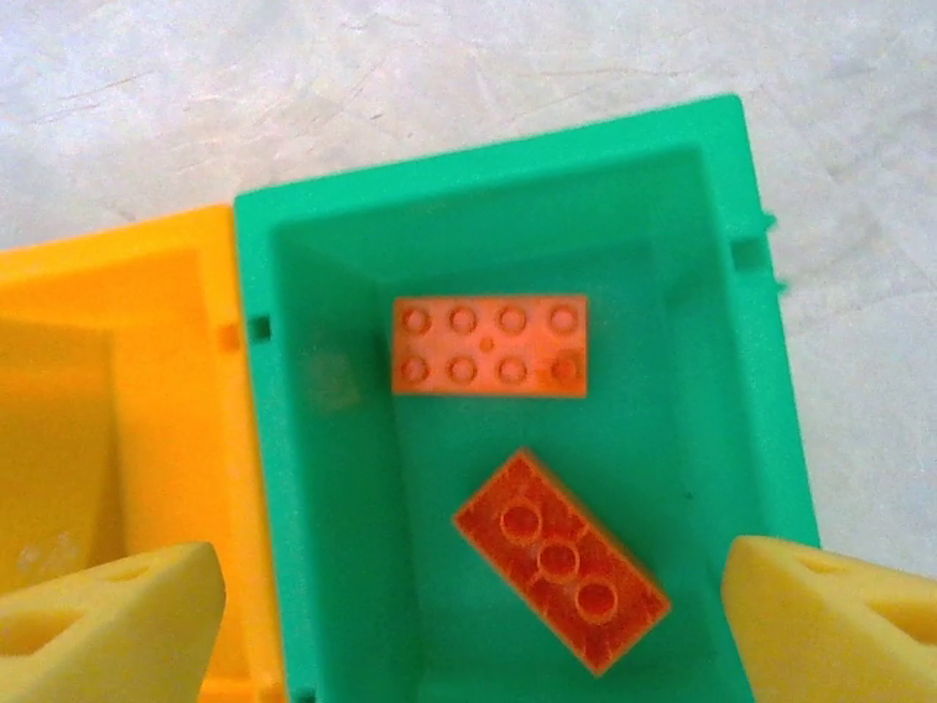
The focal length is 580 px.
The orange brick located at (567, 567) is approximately three centimetres in width.
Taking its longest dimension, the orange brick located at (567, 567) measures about six centimetres.
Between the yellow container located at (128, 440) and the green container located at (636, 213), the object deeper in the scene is the yellow container.
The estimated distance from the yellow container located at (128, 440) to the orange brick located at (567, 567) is eighteen centimetres.
